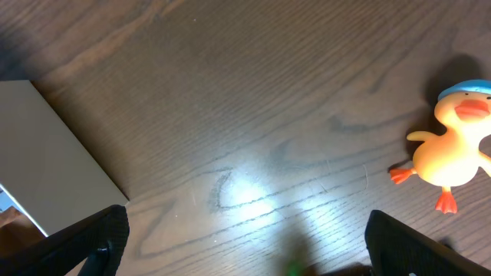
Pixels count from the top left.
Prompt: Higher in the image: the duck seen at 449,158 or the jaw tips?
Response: the duck seen at 449,158

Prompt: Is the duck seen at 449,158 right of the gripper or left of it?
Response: right

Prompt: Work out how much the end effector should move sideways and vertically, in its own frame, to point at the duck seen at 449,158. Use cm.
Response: 19.1 to the right / 4.2 down

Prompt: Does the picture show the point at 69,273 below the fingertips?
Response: yes

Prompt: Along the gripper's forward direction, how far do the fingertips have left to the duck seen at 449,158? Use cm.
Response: 13.0

